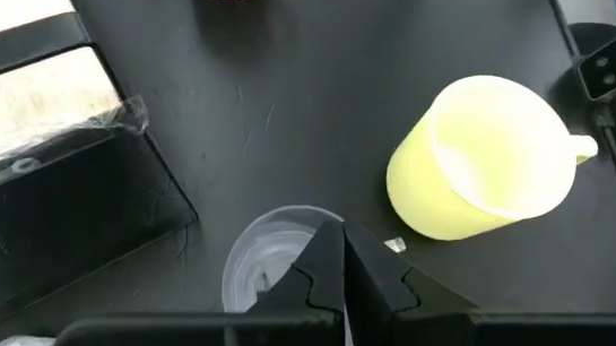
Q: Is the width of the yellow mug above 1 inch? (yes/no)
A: yes
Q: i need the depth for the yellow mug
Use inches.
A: ~10.1 inches
